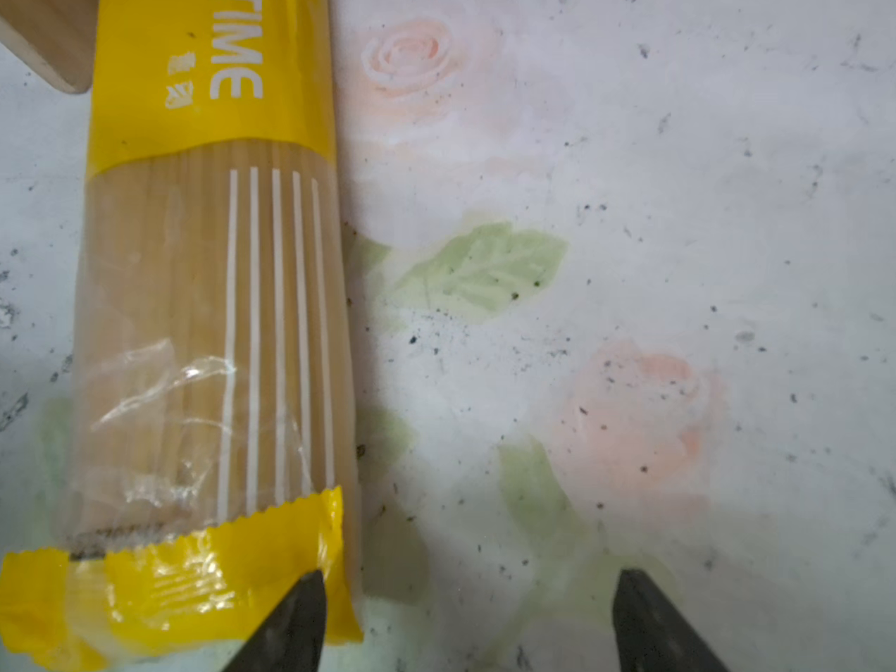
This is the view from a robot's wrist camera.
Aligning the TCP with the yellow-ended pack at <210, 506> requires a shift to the left.
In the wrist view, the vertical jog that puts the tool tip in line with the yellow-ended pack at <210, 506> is 1 cm up.
